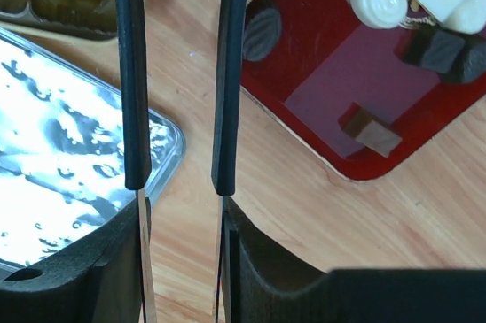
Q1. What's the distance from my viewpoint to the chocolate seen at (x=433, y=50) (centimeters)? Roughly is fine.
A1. approximately 23 cm

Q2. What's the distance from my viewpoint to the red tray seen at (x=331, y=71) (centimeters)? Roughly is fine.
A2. approximately 25 cm

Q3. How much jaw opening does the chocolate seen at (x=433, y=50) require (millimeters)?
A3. approximately 28 mm

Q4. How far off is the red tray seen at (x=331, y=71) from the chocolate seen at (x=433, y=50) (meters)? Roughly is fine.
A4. approximately 0.06 m

